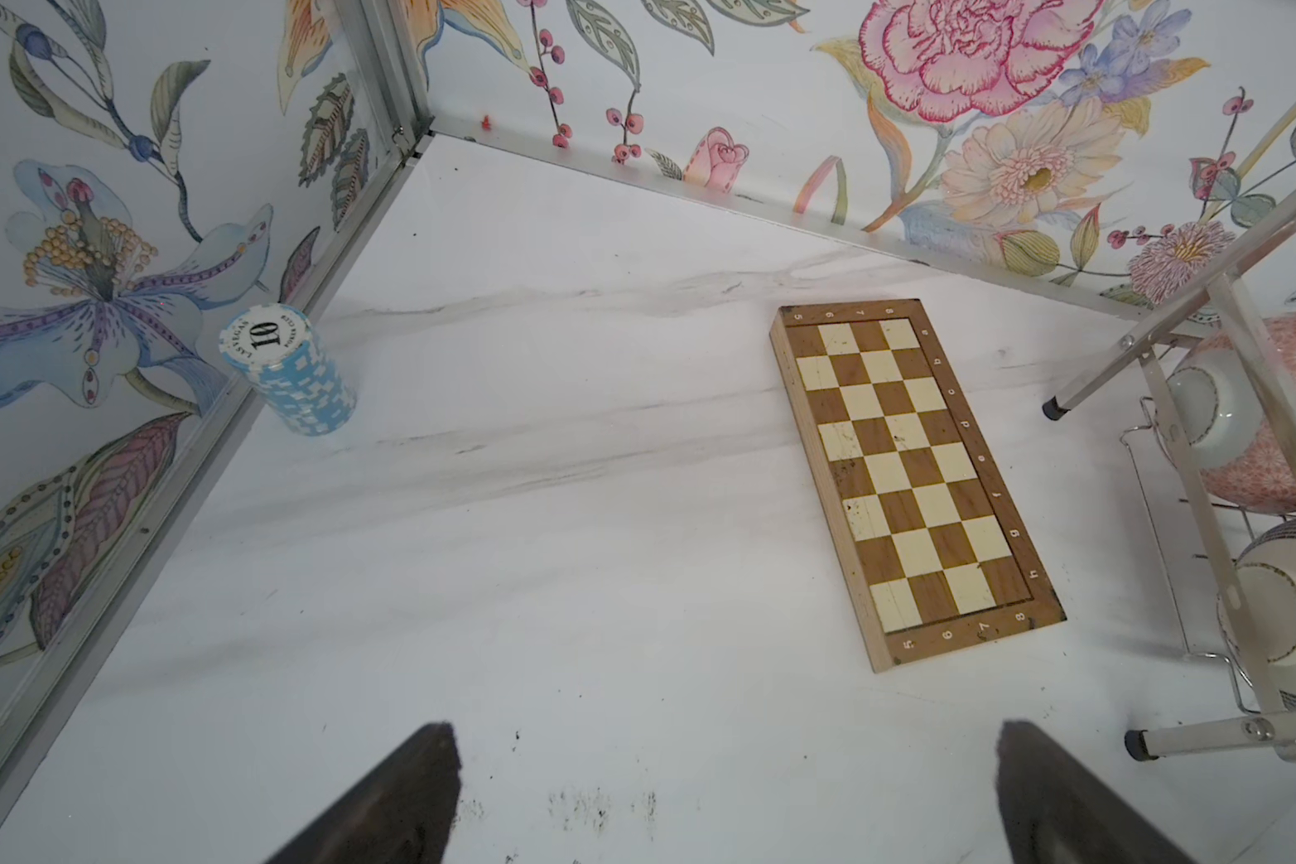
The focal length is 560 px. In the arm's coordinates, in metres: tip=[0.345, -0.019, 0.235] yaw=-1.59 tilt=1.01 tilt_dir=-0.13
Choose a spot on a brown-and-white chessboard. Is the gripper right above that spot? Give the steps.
Brown-and-white chessboard: pixel (949, 586)
Going straight down, the gripper lands at: (648, 782)
Error right in the picture: about 0.171 m
Error up in the picture: about 0.092 m
Picture right, in the arm's axes = (cos(yaw), sin(yaw)) = (cos(-1.59), sin(-1.59)) = (-0.019, -1.000)
Picture up, in the arm's axes = (-sin(yaw), cos(yaw)) = (1.000, -0.019)
Move = error right * picture right + error up * picture up = 0.171 * (-0.019, -1.000) + 0.092 * (1.000, -0.019) = (0.089, -0.173) m
Target = tip + move = (0.345, -0.019) + (0.089, -0.173) = (0.434, -0.192) m
Length of the move = sqrt(0.089^2 + (-0.173)^2) = 0.195 m
Lined up (within 0.02 m)? 0.195 >= 0.02, so no
